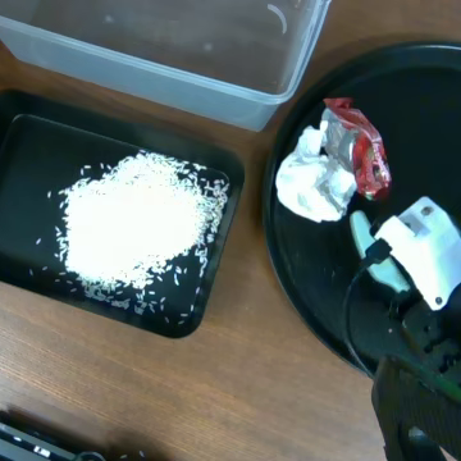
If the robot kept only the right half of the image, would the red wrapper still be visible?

yes

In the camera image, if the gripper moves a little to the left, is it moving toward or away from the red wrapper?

away from

